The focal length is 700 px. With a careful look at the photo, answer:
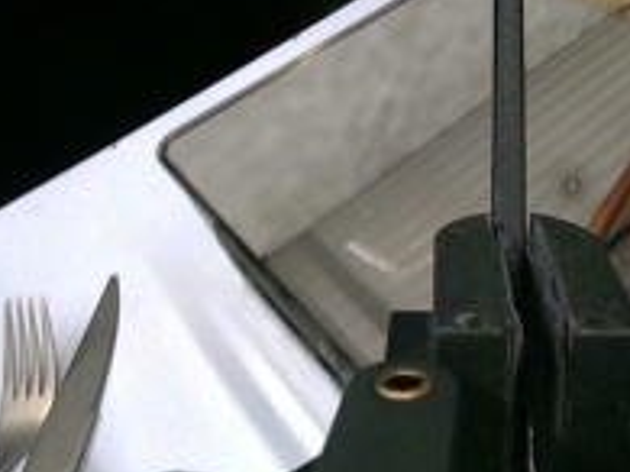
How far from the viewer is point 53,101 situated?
490mm

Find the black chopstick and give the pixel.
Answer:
(505, 27)

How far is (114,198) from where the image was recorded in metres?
0.382

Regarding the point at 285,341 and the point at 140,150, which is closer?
the point at 285,341

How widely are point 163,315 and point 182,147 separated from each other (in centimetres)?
8.4

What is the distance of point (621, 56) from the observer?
33.0cm

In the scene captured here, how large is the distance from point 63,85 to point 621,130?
35.8 cm

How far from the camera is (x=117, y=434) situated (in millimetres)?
284

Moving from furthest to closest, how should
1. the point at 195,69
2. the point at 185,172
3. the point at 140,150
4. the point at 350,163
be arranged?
1. the point at 195,69
2. the point at 140,150
3. the point at 350,163
4. the point at 185,172

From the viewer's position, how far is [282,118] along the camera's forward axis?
11.30 inches

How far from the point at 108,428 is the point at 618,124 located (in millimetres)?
247

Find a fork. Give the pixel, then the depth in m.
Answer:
(14, 454), 0.288 m

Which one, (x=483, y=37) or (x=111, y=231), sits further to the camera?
(x=111, y=231)

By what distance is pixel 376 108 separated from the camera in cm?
30.9

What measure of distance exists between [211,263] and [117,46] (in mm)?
236

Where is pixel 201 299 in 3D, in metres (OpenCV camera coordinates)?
(-0.047, 0.027, 0.315)

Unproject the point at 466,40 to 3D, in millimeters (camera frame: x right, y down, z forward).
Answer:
(70, -90, 316)

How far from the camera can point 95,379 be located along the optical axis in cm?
30.1

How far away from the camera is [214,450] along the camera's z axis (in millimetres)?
263
